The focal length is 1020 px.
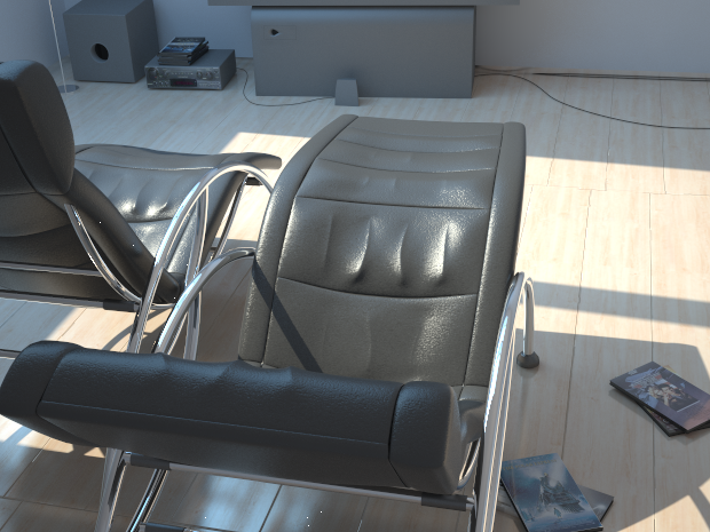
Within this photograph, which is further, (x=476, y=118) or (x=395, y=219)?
(x=476, y=118)

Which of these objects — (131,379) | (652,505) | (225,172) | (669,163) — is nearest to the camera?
(131,379)

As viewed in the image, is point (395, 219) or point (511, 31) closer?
point (395, 219)

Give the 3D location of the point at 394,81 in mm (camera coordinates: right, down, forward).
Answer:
(216, -1010, 5633)

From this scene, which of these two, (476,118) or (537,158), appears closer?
(537,158)

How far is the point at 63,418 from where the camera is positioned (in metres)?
1.60

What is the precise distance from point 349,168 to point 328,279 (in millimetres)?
401

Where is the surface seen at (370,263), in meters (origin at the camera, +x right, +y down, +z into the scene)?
(0.04, -0.01, 2.76)

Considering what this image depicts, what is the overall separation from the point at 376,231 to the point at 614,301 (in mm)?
1210

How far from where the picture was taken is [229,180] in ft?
11.0

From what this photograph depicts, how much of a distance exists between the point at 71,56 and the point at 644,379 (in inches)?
166

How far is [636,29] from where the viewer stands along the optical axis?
5701 mm

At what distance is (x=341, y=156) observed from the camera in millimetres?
3062

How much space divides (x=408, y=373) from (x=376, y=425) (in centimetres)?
113

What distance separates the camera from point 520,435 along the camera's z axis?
297 cm

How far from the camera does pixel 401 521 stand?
2.66 metres

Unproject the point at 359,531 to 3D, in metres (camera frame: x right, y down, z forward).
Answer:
(0.01, 0.70, 2.63)

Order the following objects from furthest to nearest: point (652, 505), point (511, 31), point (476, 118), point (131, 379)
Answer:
point (511, 31)
point (476, 118)
point (652, 505)
point (131, 379)

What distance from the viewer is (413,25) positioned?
5485 millimetres

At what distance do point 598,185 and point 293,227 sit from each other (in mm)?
2115

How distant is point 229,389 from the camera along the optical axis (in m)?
1.58

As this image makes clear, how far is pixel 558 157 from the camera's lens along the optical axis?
483 cm

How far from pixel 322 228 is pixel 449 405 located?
1.36m
